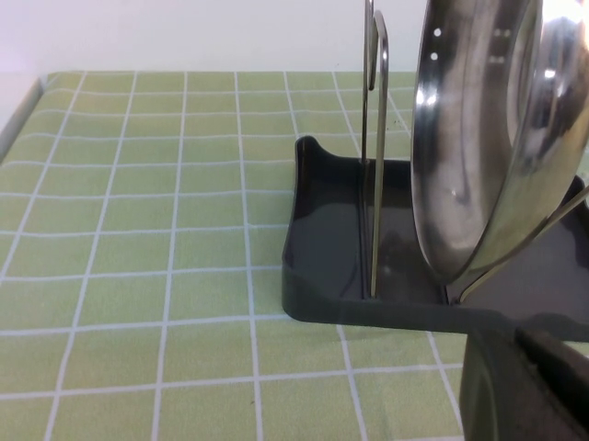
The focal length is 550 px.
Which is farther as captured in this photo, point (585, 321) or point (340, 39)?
point (340, 39)

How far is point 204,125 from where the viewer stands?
0.491 m

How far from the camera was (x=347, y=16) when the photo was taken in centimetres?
54.7

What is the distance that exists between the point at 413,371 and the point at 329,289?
76mm

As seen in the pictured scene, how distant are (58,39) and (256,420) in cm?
44.6

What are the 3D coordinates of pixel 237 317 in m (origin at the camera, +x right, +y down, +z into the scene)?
(-0.030, 0.052, 0.318)

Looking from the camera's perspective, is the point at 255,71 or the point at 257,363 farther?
the point at 255,71

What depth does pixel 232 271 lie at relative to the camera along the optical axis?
347 mm

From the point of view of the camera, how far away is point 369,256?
0.366 m

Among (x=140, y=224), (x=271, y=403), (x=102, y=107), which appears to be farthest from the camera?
(x=102, y=107)

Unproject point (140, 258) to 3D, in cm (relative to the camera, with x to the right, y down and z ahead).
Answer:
(-9.6, 2.0, 35.6)

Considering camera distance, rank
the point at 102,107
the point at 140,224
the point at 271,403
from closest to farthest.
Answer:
the point at 271,403 → the point at 140,224 → the point at 102,107

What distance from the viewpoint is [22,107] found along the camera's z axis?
509 millimetres

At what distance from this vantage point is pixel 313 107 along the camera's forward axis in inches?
20.38

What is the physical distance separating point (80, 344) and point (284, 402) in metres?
0.117

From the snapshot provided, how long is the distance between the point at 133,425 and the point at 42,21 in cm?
43.0

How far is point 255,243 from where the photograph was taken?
36.7 centimetres

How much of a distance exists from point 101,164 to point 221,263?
0.154m

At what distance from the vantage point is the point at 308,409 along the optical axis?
27.2 centimetres

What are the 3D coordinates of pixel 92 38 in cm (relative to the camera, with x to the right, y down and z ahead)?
(-19.4, -18.6, 54.8)

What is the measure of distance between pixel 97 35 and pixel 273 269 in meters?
0.343

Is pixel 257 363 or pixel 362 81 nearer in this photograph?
pixel 257 363

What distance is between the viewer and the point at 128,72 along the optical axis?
0.570m
